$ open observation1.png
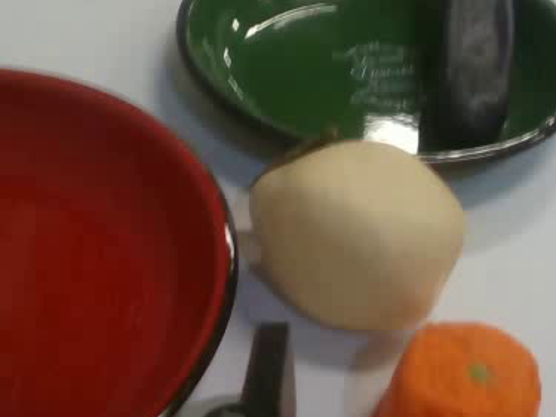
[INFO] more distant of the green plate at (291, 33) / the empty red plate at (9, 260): The green plate
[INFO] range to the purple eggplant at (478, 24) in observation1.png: 0.464 m
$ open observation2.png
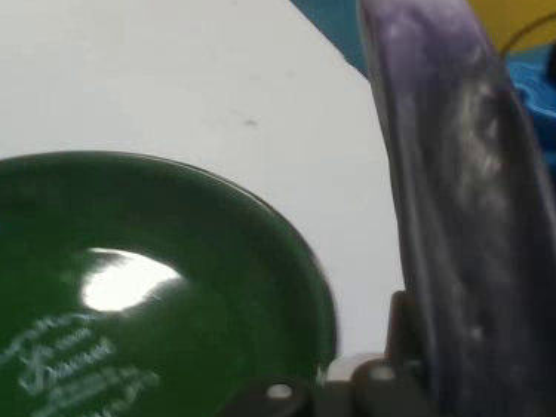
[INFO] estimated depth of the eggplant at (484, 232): 0.161 m
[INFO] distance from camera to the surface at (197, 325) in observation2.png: 0.395 m
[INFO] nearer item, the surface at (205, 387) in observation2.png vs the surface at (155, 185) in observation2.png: The surface at (205, 387) in observation2.png
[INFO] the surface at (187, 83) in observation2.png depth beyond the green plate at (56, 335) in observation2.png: 0.154 m
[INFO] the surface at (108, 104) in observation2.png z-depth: 0.523 m
